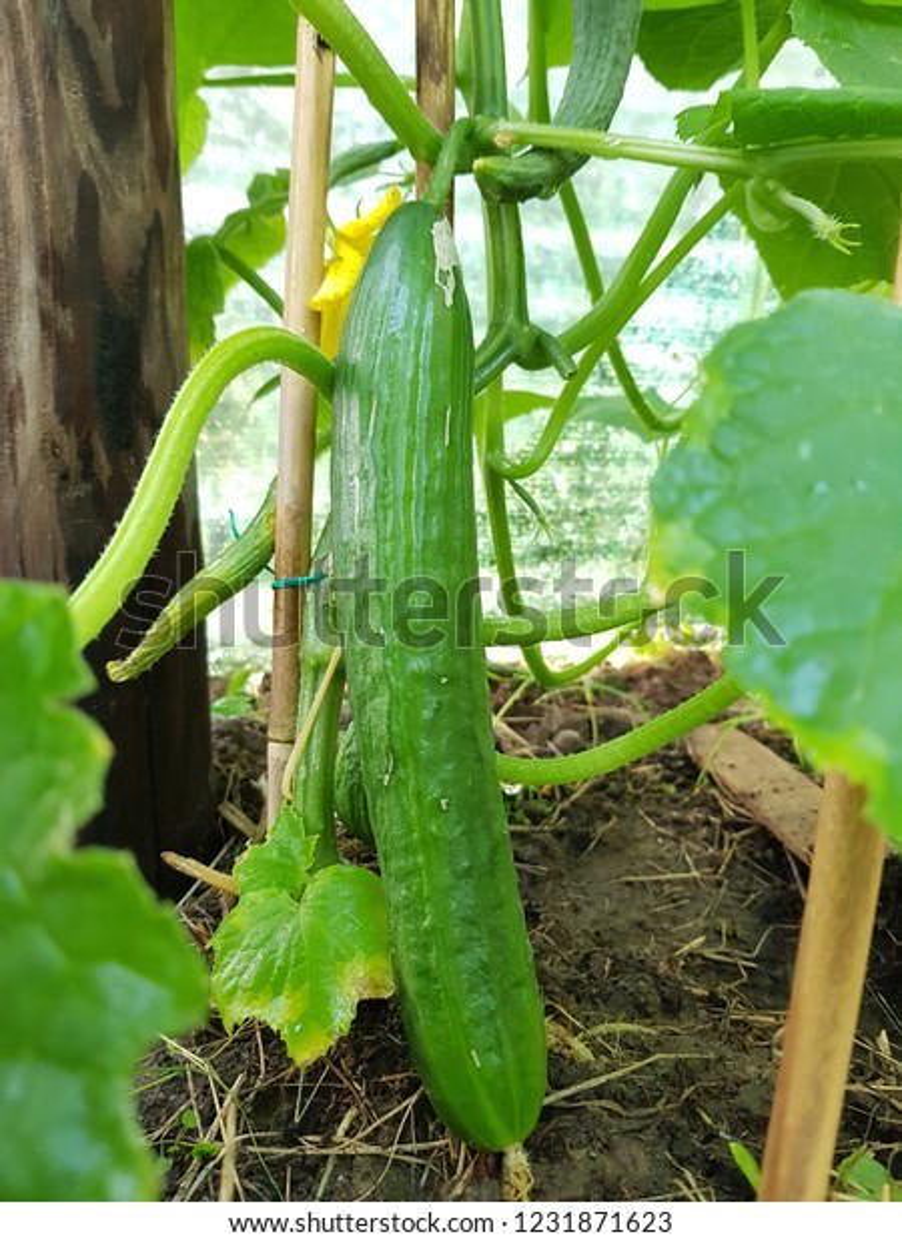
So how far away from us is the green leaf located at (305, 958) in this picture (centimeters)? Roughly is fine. Depth: 50 cm.
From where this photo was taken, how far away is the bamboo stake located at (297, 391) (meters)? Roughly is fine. Estimated at 0.54 m.
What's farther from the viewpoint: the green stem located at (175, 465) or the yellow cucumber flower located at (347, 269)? My answer is the yellow cucumber flower.
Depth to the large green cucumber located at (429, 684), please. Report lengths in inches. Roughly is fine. About 19 in from the camera.
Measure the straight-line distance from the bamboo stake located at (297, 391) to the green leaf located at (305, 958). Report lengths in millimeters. Straight line: 185 mm.
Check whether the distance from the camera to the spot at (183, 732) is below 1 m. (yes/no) Yes.
